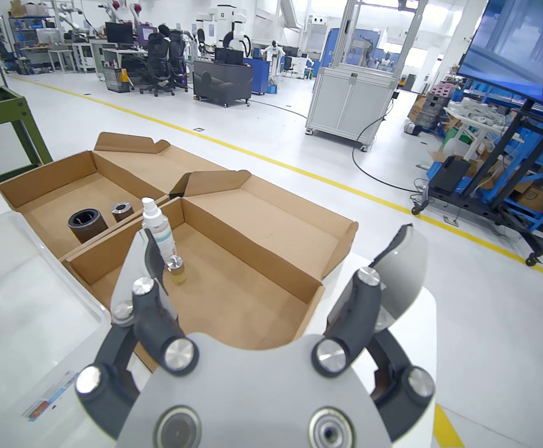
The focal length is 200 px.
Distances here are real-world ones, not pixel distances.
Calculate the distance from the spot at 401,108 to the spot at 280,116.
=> 395 cm
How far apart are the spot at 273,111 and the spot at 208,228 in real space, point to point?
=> 380 cm
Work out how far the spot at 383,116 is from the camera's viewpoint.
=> 239 cm
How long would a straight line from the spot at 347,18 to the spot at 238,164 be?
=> 215 cm
